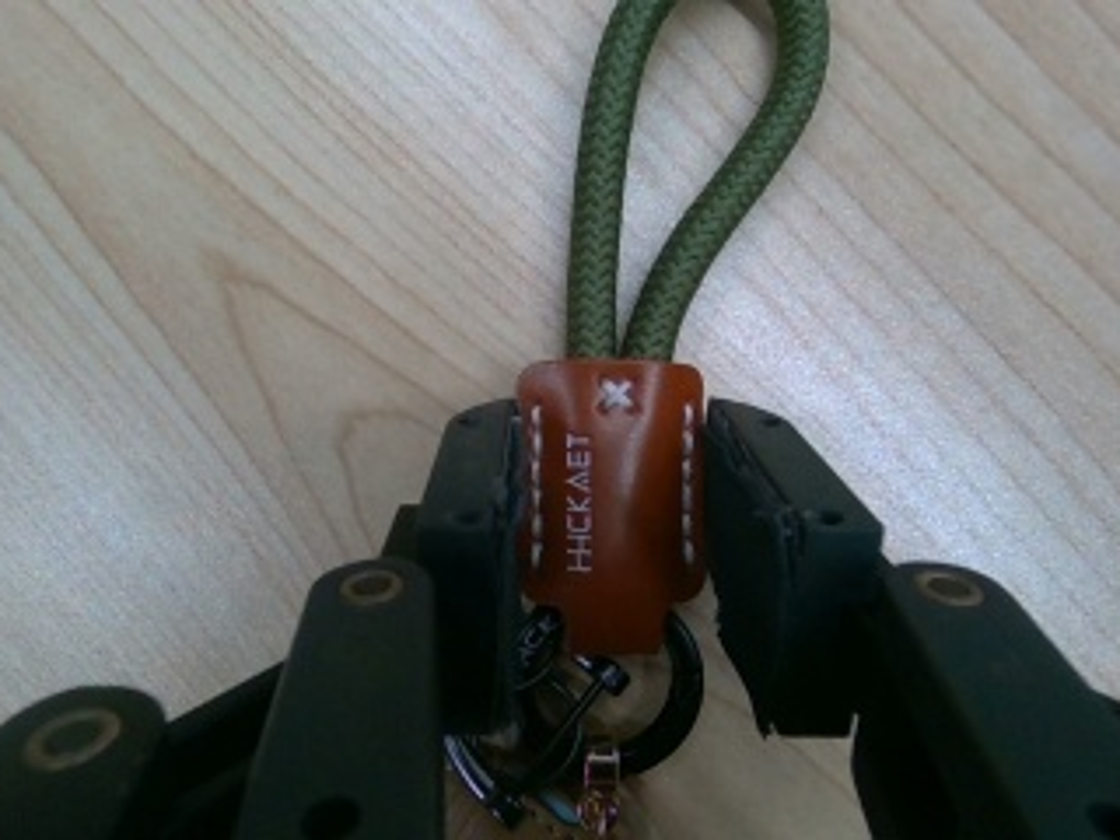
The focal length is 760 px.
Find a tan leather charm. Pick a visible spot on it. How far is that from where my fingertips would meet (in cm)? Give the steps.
Where the fingertips would meet: pixel (608, 463), depth ≈ 11.2 cm
Tan leather charm: pixel (607, 411), depth ≈ 8.5 cm
Forward = object depth - fingertip depth = 8.5 - 11.2 = -2.7 cm
Right of the fingertips ≈ -0.2 cm
Down from the fingertips ≈ -0.7 cm
Total distance = sqrt(forward^2 + right^2 + down^2) = sqrt((-2.7)^2 + (-0.2)^2 + (-0.7)^2) = 2.8 cm
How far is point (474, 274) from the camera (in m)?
0.114
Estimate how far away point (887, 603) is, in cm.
6.9
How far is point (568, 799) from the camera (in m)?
0.098
